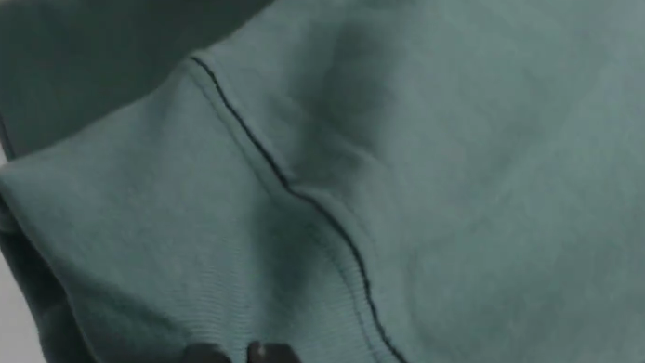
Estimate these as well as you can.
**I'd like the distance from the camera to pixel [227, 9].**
0.319 m.

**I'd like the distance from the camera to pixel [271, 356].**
0.110 m.

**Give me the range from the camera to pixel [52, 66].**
0.303 m.

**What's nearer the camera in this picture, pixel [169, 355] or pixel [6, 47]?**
Pixel [169, 355].

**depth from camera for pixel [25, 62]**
0.302 m.

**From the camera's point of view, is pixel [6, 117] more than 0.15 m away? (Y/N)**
Y.

